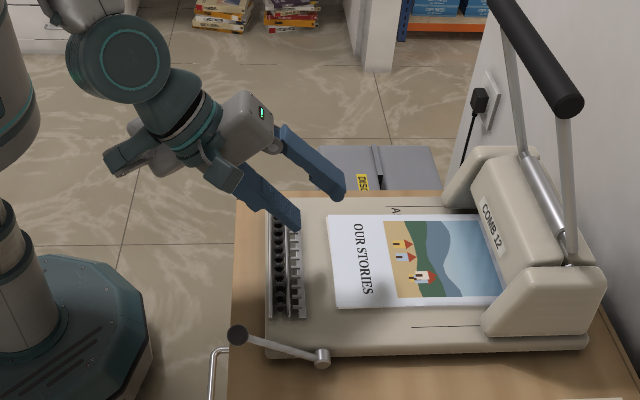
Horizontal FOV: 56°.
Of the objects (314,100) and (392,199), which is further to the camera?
(314,100)

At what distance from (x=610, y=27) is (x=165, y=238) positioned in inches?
56.45

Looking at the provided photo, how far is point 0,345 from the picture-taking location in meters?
1.276

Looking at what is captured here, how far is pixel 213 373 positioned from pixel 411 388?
289 millimetres

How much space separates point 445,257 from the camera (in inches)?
29.02

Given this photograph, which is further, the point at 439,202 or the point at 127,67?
the point at 439,202

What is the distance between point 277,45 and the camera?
2.788 m

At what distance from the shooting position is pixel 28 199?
6.409 feet

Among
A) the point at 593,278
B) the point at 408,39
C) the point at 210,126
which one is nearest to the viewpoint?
the point at 210,126

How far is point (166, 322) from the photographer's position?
1.632 metres

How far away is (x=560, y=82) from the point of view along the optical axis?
1.559 ft

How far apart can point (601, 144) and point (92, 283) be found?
1185mm

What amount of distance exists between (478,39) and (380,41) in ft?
2.144

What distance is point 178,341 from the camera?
159.0 cm

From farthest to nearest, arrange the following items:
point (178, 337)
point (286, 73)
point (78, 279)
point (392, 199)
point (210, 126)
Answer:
point (286, 73)
point (178, 337)
point (78, 279)
point (392, 199)
point (210, 126)

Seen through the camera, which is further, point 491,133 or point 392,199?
point 491,133

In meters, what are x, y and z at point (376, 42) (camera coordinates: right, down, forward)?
(0.241, -0.671, 2.557)

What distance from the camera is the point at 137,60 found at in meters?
0.498

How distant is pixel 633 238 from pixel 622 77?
0.193 meters

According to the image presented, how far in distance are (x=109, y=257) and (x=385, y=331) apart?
133.3cm

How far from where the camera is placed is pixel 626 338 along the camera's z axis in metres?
0.718

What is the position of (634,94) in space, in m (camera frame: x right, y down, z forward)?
(0.366, -0.123, 0.698)

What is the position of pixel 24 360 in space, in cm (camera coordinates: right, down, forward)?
(-63.9, 34.7, 129.7)
